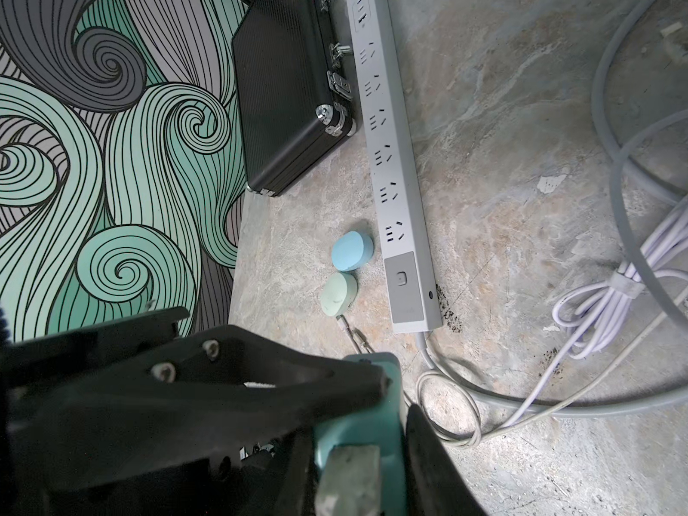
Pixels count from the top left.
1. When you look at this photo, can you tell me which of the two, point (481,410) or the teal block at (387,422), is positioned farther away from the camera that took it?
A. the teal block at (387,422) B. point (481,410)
B
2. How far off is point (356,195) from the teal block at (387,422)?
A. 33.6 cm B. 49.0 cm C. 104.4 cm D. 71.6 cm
A
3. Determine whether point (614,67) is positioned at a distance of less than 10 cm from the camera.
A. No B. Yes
A
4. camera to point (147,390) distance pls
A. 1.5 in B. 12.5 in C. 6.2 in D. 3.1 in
D
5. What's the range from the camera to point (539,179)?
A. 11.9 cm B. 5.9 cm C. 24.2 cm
C
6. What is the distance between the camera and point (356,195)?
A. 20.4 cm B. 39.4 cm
B
